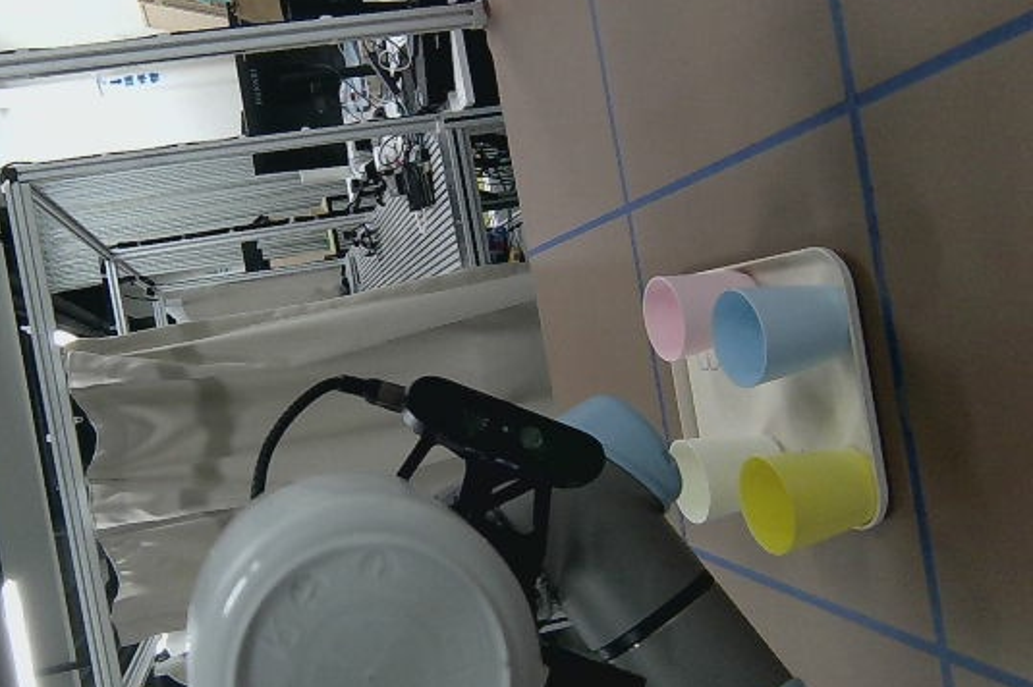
- Would the blue cup at 773,332 make it through a 2.7 centimetres-wide passage? Return a boolean.
- False
- Estimate the distance between the camera and the blue cup at 773,332. No need to be exact.
- About 64 centimetres.
